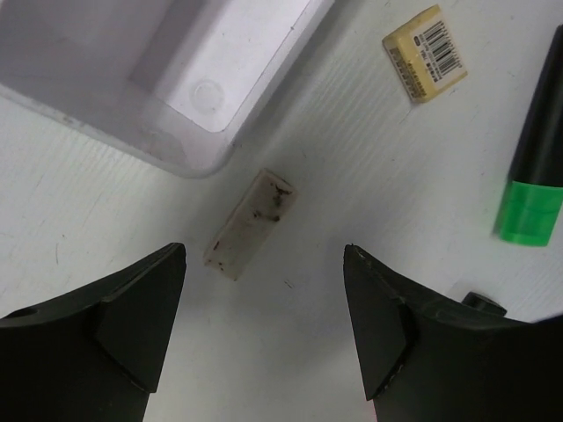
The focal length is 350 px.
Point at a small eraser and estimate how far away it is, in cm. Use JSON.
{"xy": [268, 200], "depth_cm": 15.7}
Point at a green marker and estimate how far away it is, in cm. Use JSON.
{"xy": [532, 204], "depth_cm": 16.8}
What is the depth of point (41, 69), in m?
0.074
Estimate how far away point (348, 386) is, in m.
0.214
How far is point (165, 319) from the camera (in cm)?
12.6
